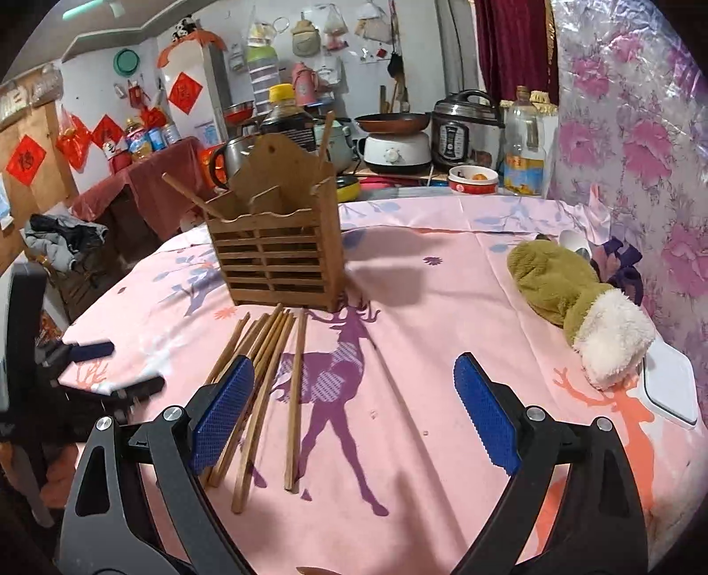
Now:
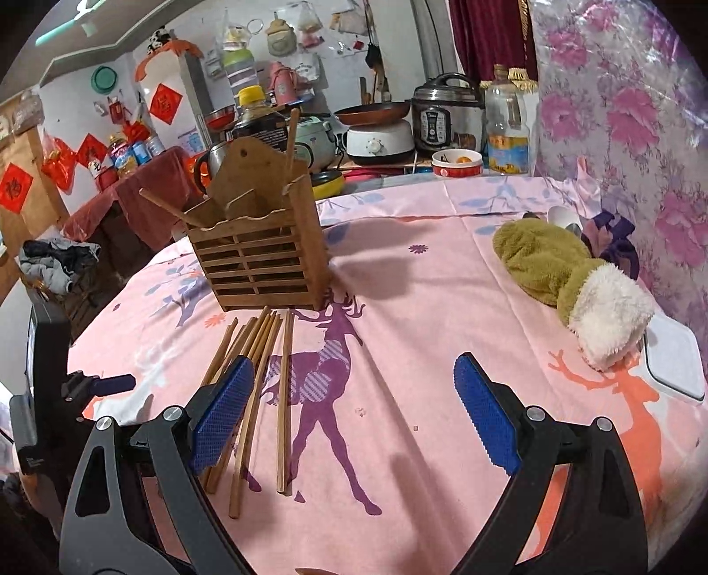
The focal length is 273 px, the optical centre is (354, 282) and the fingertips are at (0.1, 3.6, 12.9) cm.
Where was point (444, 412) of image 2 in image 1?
[454, 419]
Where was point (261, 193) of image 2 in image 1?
[284, 191]
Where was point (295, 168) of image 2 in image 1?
[324, 170]
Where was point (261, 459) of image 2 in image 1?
[268, 455]
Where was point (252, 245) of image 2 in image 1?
[273, 241]
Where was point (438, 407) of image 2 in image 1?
[449, 414]
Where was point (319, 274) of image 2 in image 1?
[337, 277]
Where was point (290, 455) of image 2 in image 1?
[299, 452]
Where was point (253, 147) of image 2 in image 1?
[282, 144]
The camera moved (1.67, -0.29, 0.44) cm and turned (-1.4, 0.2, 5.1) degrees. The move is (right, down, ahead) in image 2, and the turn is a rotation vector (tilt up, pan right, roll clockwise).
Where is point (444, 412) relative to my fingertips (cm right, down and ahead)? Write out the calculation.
Match in image 1: (454, 419)
Lens distortion: too large to triangulate
Depth ≈ 17.2 cm
Right of the camera ≈ 6.4 cm
Down from the camera ≈ 9.3 cm
From the fingertips = (right, down, depth) - fingertips = (6.4, 9.3, 17.2) - (0.1, 3.6, 12.9) = (6.3, 5.7, 4.3) cm
Would the fingertips close on that exact spot? no
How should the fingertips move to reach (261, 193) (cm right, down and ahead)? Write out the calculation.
Match in image 1: (284, 191)
Lens distortion: too large to triangulate
Depth ≈ 29.4 cm
Right of the camera ≈ -10.9 cm
Down from the camera ≈ -10.4 cm
From the fingertips = (right, down, depth) - fingertips = (-10.9, -10.4, 29.4) - (0.1, 3.6, 12.9) = (-11.0, -14.0, 16.5) cm
Would the fingertips close on that exact spot? no
